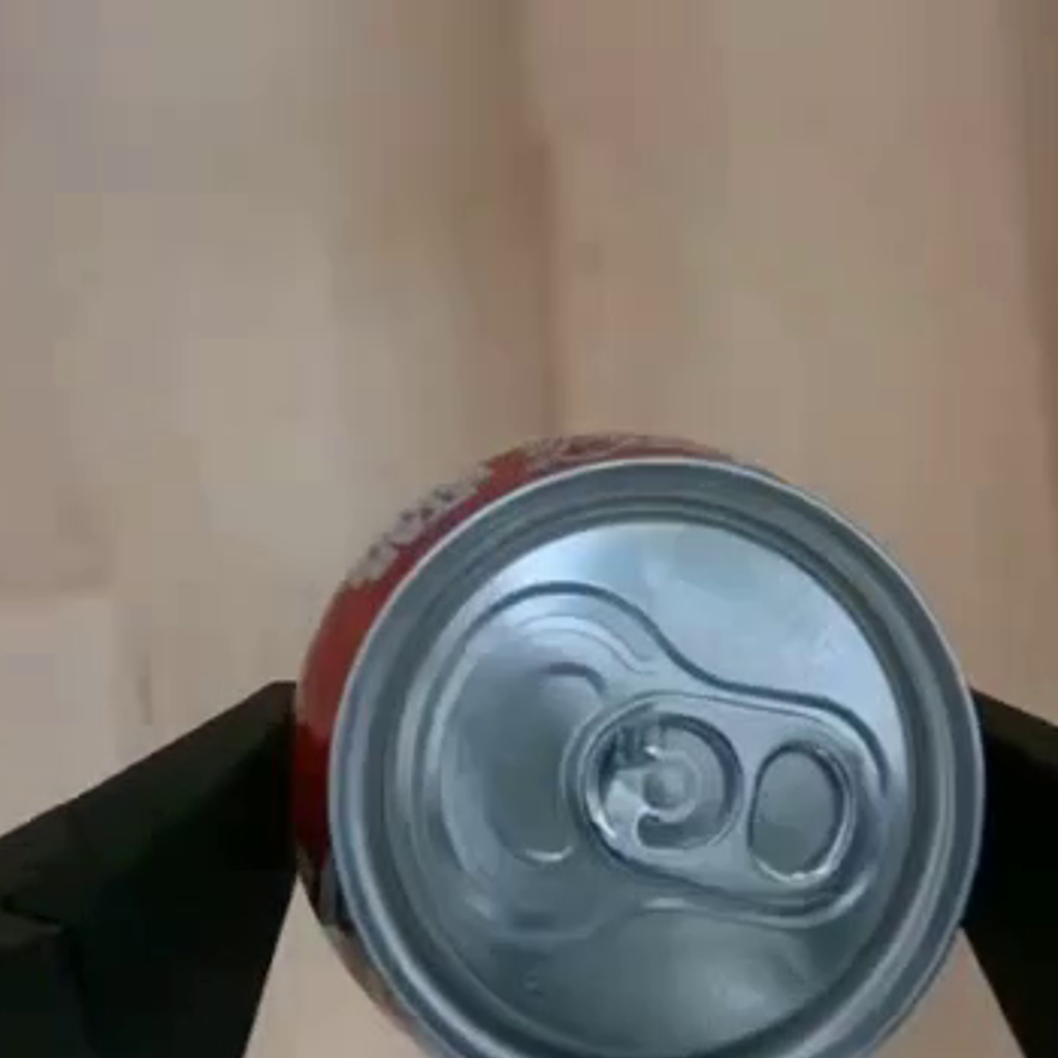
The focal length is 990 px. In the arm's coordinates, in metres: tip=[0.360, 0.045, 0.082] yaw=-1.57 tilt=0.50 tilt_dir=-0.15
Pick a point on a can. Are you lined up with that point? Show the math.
Can: pixel (642, 742)
Where the gripper would land: (629, 717)
Error right in the image ≈ -0.004 m
Error up in the image ≈ -0.001 m
Image right, in the arm's axes = (cos(yaw), sin(yaw)) = (cos(-1.57), sin(-1.57)) = (0.001, -1.000)
Image up, in the arm's axes = (-sin(yaw), cos(yaw)) = (1.000, 0.001)
Move = error right × image right + error up × image up = -0.004 × (0.001, -1.000) + (-0.001) × (1.000, 0.001) = (-0.001, 0.004) m
Goal = tip + move = (0.360, 0.045) + (-0.001, 0.004) = (0.359, 0.049) m
Length of the move = √((-0.001)² + 0.004²) = 0.004 m
Lined up (within 0.02 m)? 0.004 < 0.02, so yes
